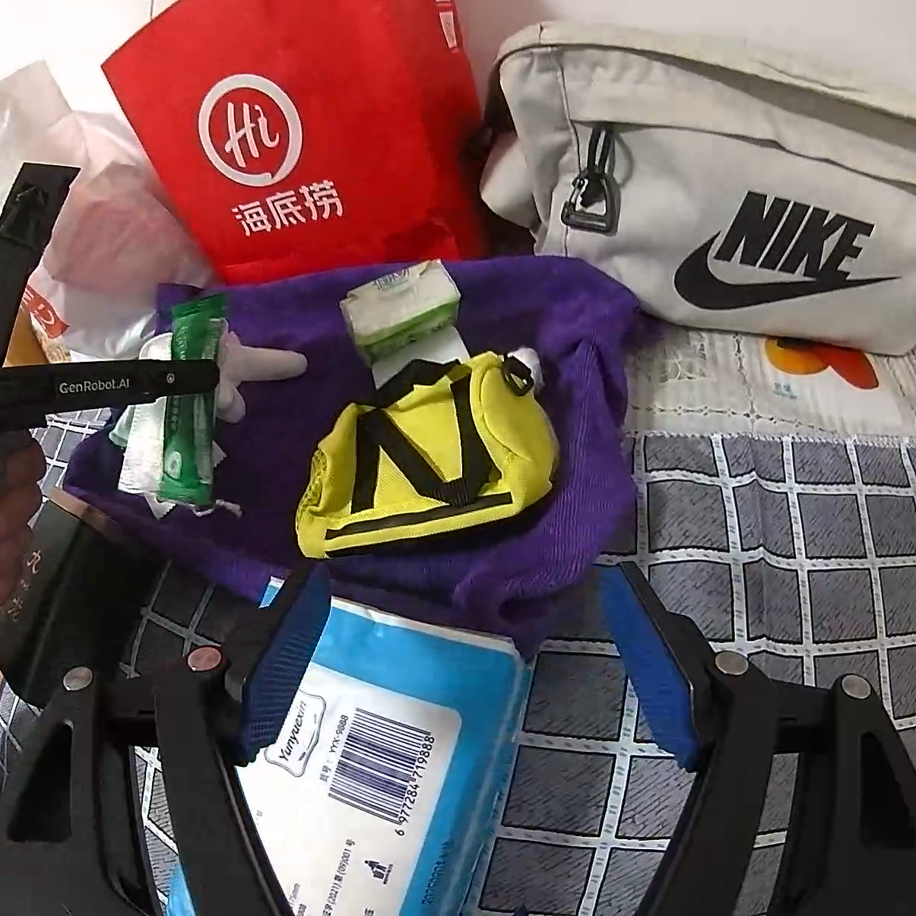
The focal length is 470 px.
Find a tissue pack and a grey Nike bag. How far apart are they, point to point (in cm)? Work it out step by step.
Tissue pack: at (399, 303), depth ≈ 21.1 cm
Grey Nike bag: at (761, 179), depth ≈ 17.2 cm
Offset in the image plane ≈ 19.1 cm
Depth offset = 21.1 - 17.2 = 3.9 cm
Distance = √(offset in the image plane² + depth offset²) = √(19.1² + 3.9²) = 19.5 cm
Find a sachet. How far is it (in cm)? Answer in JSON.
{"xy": [189, 414], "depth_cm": 23.6}
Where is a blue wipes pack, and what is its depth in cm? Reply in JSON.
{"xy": [374, 756], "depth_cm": 10.7}
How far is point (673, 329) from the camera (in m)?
0.262
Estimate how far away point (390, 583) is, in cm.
17.7
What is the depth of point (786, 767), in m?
0.113
